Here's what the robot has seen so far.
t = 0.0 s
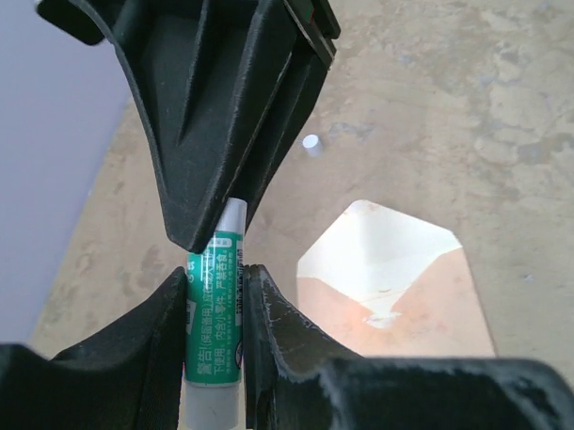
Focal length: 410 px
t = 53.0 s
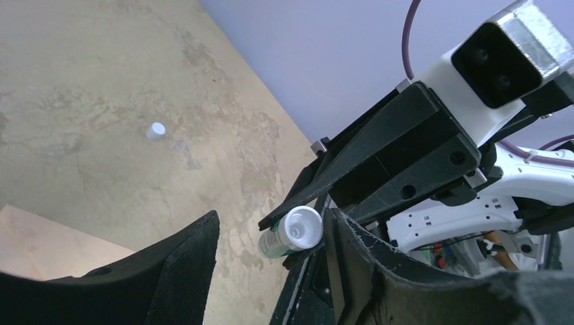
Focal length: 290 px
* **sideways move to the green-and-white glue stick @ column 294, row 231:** Right 1.0 centimetres.
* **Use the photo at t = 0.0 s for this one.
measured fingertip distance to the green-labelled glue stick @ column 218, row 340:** 3.3 centimetres.
